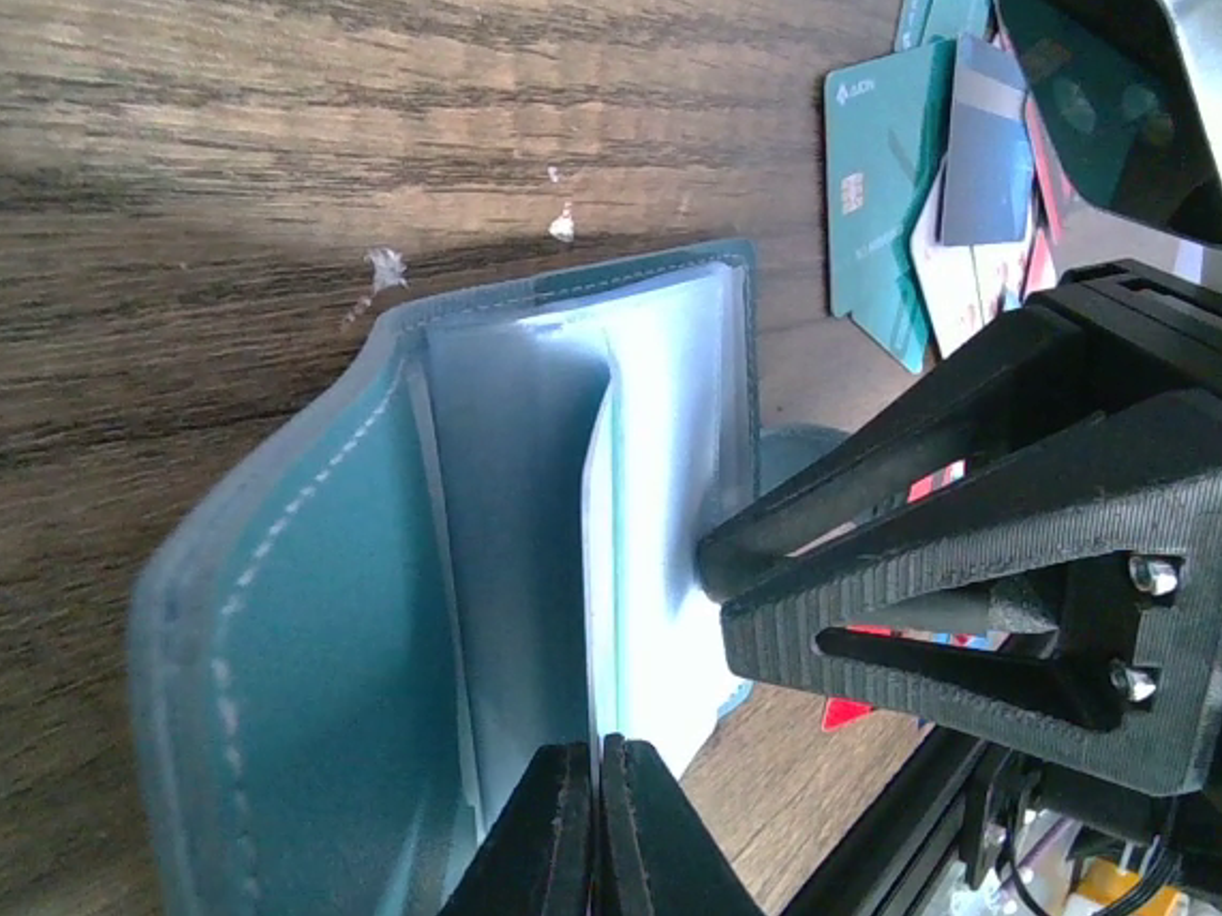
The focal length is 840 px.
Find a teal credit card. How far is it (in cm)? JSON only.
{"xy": [884, 103], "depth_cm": 19.7}
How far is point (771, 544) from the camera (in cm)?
15.6
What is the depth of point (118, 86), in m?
0.079
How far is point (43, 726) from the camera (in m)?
0.085
